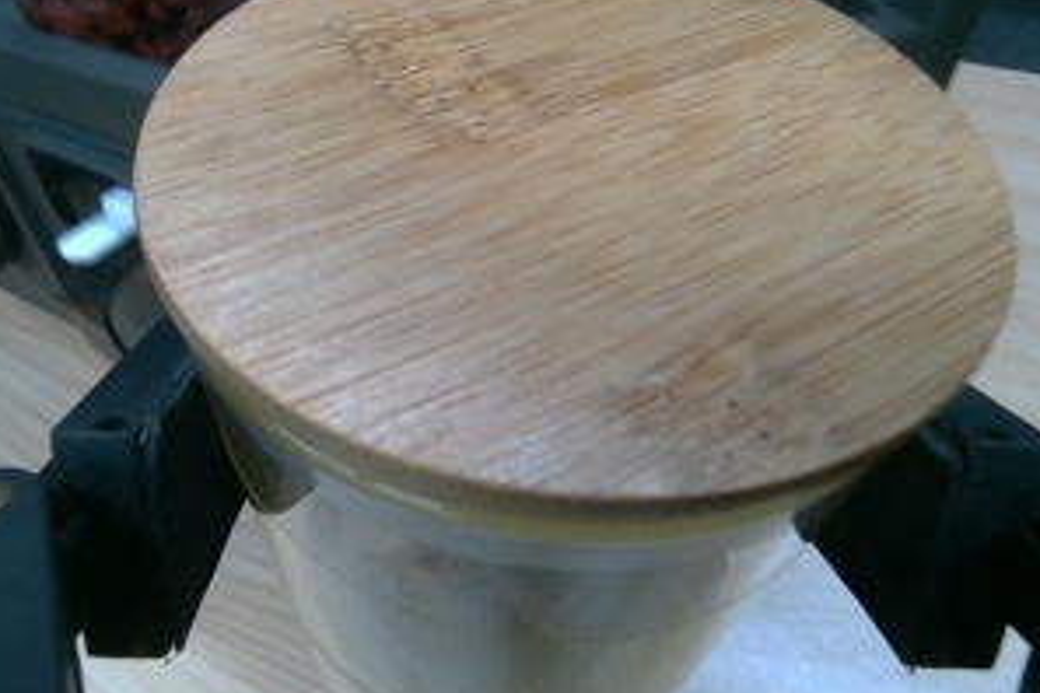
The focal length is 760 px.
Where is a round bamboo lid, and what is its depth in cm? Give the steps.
Position in the image: (576, 222)
Opposite edges: (141, 227), (1010, 227)
Span in pixels = 1010 − 141 = 869 px
Actual span ≈ 7.1 cm
Depth = focal length × actual span ÷ span in pixels = 760 × 7.1 ÷ 869 = 6.2 cm
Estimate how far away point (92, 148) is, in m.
0.194
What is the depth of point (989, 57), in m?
1.443
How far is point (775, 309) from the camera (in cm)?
5.6
